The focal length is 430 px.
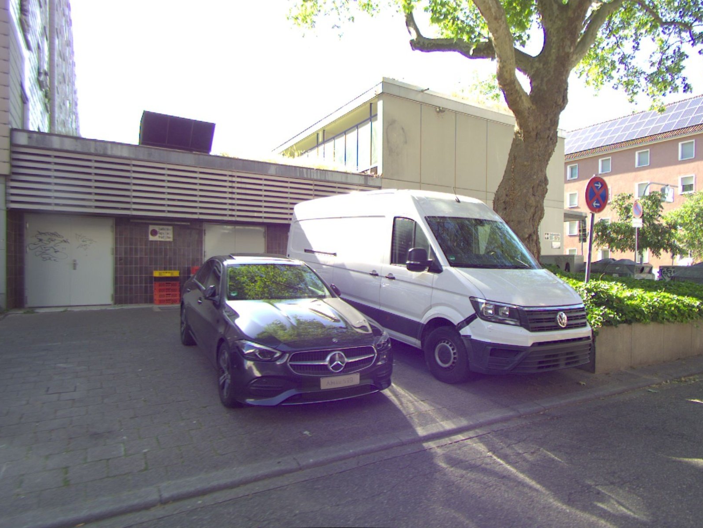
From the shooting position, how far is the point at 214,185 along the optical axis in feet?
38.4

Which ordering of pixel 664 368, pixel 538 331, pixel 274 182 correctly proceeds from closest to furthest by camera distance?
pixel 538 331 < pixel 664 368 < pixel 274 182

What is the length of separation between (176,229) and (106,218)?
5.61 feet

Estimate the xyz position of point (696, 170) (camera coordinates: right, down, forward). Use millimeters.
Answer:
(28329, -7322, 36016)

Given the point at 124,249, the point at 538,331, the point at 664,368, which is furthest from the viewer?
the point at 124,249

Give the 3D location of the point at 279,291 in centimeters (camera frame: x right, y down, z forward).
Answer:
(-110, 41, 655)

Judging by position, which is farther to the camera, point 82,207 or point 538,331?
point 82,207

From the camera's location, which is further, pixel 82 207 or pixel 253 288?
pixel 82 207

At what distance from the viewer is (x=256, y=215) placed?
13009mm

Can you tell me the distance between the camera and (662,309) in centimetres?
726

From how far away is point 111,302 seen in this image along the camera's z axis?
1117 cm

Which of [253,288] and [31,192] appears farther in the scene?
[31,192]

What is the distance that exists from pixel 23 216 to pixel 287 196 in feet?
23.3

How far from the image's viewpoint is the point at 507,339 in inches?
192

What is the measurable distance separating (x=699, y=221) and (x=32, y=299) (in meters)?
35.8

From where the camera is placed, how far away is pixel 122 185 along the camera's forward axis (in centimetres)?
1054

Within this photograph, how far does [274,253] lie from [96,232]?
4895mm

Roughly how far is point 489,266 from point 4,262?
34.5ft

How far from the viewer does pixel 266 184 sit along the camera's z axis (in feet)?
40.9

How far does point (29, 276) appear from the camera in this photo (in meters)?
10.3

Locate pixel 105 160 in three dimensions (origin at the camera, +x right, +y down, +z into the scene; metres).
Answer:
(-6.25, -2.52, 10.89)

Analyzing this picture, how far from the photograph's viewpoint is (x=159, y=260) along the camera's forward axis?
11797mm

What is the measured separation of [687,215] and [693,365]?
26.9m
